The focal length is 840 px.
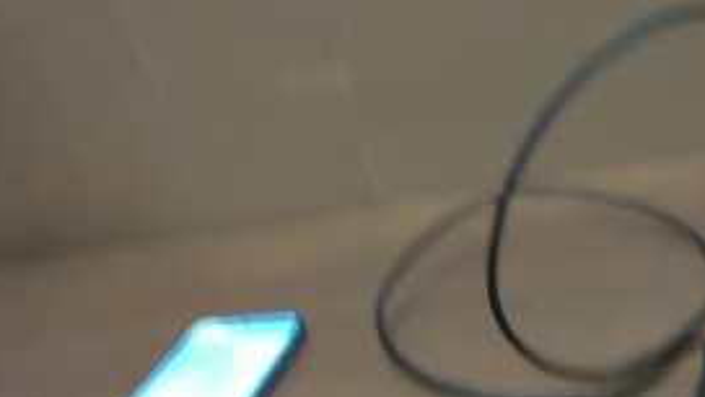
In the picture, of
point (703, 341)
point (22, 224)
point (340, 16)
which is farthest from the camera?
point (22, 224)

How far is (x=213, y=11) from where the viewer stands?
0.64 meters

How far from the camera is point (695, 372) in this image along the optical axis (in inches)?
14.87

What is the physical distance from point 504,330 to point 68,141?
1.355 ft

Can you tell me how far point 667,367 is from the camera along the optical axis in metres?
0.39

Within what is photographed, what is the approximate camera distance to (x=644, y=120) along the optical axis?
59.2 cm

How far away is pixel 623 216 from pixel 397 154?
0.621 feet

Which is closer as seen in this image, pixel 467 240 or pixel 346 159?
pixel 467 240

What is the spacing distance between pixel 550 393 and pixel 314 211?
0.32 meters

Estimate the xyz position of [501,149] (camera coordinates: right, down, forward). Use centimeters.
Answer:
(11.4, -3.7, 62.9)

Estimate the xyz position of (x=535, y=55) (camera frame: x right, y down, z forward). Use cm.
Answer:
(13.2, -10.3, 59.1)

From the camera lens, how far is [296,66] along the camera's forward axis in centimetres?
63.8

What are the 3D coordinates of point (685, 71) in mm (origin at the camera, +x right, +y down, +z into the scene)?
(238, -91, 569)

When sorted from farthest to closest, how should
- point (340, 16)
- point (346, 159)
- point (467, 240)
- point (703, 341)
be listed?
point (346, 159) → point (340, 16) → point (467, 240) → point (703, 341)

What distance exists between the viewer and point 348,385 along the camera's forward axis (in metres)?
0.46

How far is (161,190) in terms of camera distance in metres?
0.71

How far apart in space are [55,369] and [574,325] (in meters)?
0.33

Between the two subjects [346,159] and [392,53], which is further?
[346,159]

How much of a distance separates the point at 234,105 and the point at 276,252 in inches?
4.66

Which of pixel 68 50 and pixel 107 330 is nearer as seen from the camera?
pixel 107 330

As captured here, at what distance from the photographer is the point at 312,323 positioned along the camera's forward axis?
1.741 feet

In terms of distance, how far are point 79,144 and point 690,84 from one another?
474 millimetres

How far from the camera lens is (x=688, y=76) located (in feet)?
1.87
